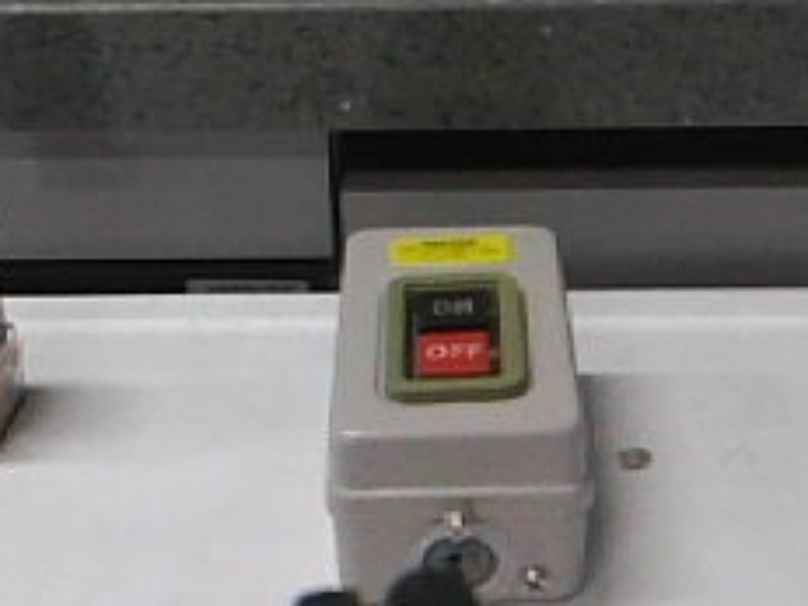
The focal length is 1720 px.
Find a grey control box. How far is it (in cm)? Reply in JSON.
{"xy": [459, 425], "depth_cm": 37.6}
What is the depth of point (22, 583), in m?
0.413
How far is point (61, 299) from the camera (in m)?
0.536
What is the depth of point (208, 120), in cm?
50.3
